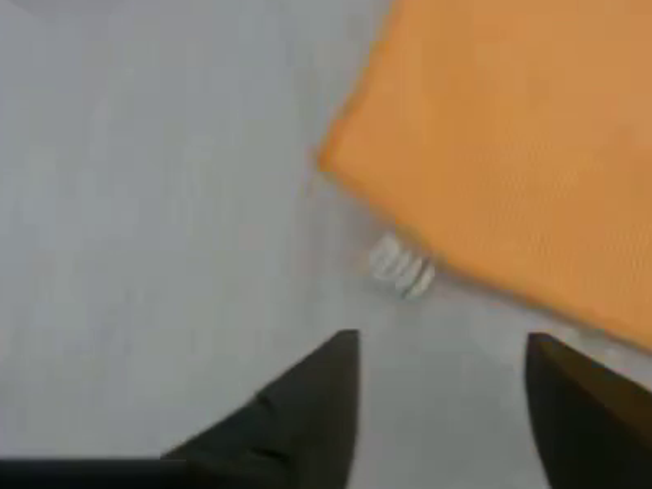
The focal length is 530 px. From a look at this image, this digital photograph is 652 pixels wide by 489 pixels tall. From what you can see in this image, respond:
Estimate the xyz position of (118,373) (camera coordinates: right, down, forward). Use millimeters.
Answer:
(-71, 45, 192)

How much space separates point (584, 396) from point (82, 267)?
0.18 metres

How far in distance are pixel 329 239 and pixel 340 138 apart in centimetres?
3.7

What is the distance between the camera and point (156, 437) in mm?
184

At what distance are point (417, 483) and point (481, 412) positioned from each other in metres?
0.03

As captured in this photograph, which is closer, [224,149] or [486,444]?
[486,444]

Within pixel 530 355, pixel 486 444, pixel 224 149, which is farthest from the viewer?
pixel 224 149

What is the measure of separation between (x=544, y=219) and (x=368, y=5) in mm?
104

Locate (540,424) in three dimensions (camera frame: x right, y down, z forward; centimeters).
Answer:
(3.9, 3.3, 9.1)

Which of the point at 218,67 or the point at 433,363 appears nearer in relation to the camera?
the point at 433,363

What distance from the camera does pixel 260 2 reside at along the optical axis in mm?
211

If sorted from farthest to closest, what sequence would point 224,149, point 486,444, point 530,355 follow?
point 224,149 → point 486,444 → point 530,355

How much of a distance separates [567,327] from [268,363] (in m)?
0.10

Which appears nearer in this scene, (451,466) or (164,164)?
(451,466)

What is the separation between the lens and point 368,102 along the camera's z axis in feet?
0.63

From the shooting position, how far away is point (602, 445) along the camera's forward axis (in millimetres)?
69

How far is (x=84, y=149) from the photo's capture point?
21.3 centimetres

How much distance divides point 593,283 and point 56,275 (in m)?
0.19

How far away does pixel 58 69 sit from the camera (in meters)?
0.22

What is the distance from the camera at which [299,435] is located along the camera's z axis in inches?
2.54

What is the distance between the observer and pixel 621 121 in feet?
0.56

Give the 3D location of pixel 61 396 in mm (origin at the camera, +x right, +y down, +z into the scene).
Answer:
(-90, 53, 194)

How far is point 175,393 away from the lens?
186 mm
